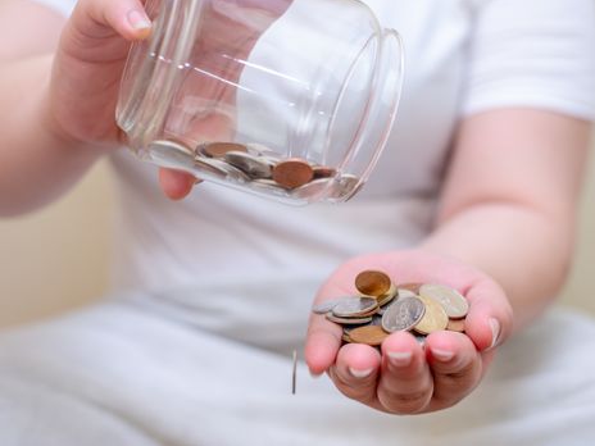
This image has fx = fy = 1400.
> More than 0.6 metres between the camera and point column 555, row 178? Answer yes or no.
yes
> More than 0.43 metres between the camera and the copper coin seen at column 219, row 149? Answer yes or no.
yes
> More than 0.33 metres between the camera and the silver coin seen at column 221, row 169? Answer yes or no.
yes
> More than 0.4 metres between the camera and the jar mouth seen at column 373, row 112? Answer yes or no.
yes
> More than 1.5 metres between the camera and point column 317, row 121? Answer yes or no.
no
